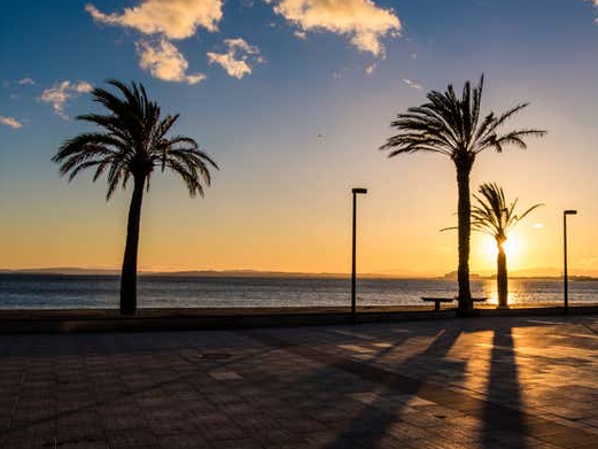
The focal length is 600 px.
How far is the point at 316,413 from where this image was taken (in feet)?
25.2

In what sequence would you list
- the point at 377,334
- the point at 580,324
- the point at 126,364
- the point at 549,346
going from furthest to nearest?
the point at 580,324 → the point at 377,334 → the point at 549,346 → the point at 126,364

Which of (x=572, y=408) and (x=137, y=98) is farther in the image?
(x=137, y=98)

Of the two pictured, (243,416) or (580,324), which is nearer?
(243,416)

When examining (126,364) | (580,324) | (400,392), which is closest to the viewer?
(400,392)

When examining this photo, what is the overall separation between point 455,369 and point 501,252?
27021 mm

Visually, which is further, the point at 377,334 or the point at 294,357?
the point at 377,334

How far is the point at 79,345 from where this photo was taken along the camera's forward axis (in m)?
15.0

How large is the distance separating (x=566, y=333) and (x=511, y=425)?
13035 millimetres

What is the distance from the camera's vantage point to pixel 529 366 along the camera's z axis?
38.1ft

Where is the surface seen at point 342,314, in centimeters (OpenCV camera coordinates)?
(164, 332, 2241)

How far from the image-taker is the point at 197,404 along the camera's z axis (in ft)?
27.1

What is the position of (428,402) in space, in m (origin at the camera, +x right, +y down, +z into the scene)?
(1.81, 2.47, 8.36)

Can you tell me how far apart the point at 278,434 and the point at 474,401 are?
10.4 ft

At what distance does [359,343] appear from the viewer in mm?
15564

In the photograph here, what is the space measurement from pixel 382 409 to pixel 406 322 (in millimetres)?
15929

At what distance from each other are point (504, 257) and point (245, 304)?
4502 centimetres

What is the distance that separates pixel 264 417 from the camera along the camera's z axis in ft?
24.7

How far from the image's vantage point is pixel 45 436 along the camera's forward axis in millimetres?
6687

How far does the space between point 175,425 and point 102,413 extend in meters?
1.16

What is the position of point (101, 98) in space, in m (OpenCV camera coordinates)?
(-8.01, -5.16, 25.05)

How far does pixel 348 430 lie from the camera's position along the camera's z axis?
685cm

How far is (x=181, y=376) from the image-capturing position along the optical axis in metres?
10.6
